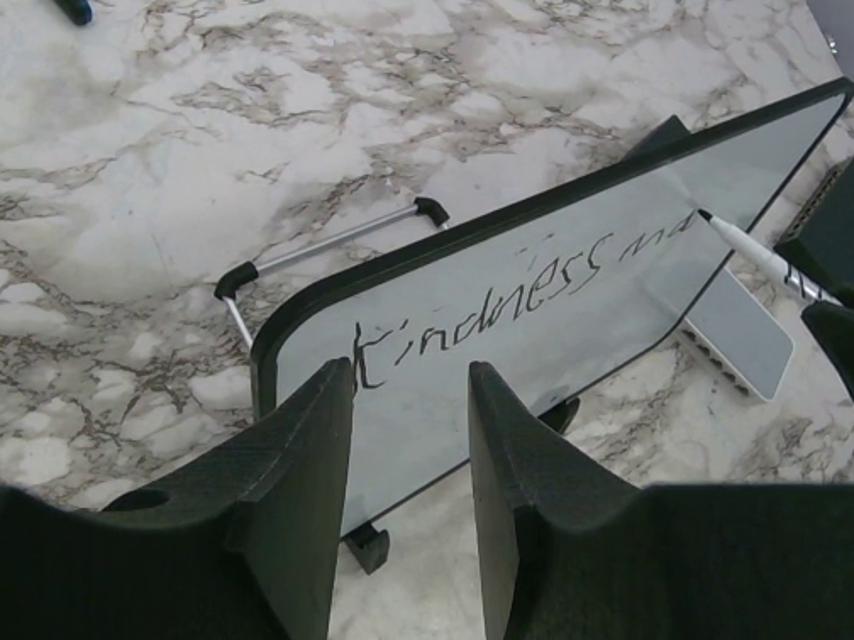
Imagine arms parked at each side of the frame. Which arm, left or right, would need to stretch less to reach the whiteboard at (x=556, y=288)?

right

If the camera pans right, will the whiteboard at (x=556, y=288) drift toward the middle of the frame?

yes

Seen from the wrist camera, if the arm fetches the marker at (x=770, y=263) and brings it back to the gripper's starting point, is the trip out a move to the left?

no

